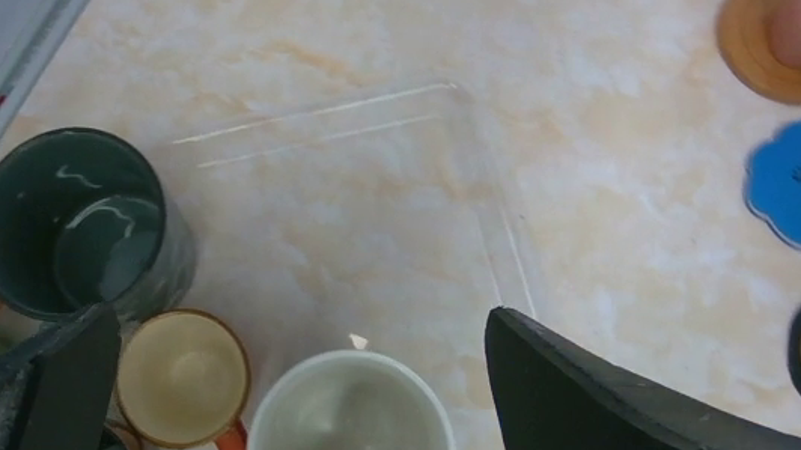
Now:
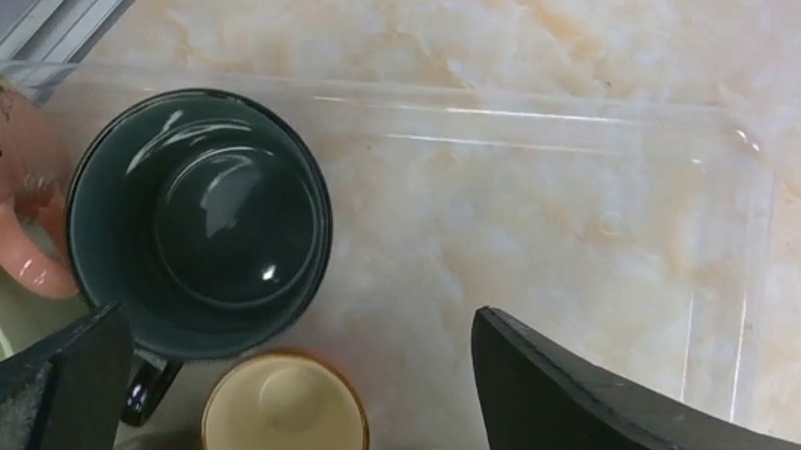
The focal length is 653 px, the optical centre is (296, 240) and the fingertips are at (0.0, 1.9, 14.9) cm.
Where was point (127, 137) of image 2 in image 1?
[13, 180]
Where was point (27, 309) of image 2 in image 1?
out of view
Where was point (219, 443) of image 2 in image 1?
[134, 400]
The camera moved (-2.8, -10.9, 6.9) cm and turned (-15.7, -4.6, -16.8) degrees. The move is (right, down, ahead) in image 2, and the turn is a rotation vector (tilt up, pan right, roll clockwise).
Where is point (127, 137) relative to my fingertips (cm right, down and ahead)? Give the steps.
In image 1: (13, 180)
Lens distortion: small
Without the rotation = (13, 180) rotated by (15.7, 4.6, 16.8) degrees = (110, -81)
Shift in y = -81 - 137 = -218 px
Pixels from centre = -81 - 240 = -321 px
Depth = (focal length * move down - pixels from centre * move ahead) / shift = (653 * (-10.9) - (-321) * 6.9) / (-218) = (-7117.7 - (-2214.9)) / (-218) = -4902.8 / (-218) = 22.5 cm
Right of the camera = (x - centre x) * depth / focal length = (127 - 296) * 22.5 / 653 = -5.8 cm
Down from the camera = (y - centre y) * depth / focal length = (137 - 240) * 22.5 / 653 = -3.5 cm
Offset = (right, down, depth) - fingertips = (-5.8, -3.5, 22.5) - (0.0, 1.9, 14.9) = (-5.8, -5.4, 7.6) cm
Would closing now pinch that exact spot? no
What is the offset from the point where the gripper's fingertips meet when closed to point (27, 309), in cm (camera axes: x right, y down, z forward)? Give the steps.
In image 1: out of view, so can't triangulate
Estimated depth ≈ 23.2 cm
Right of the camera = (x - centre x) * depth / focal length = (27 - 296) * 23.2 / 653 = -9.6 cm
Down from the camera = (y - centre y) * depth / focal length = (309 - 240) * 23.2 / 653 = 2.5 cm
Offset = (right, down, depth) - fingertips = (-9.6, 2.5, 23.2) - (0.0, 1.9, 14.9) = (-9.6, 0.6, 8.3) cm
Would closing now pinch that exact spot? no
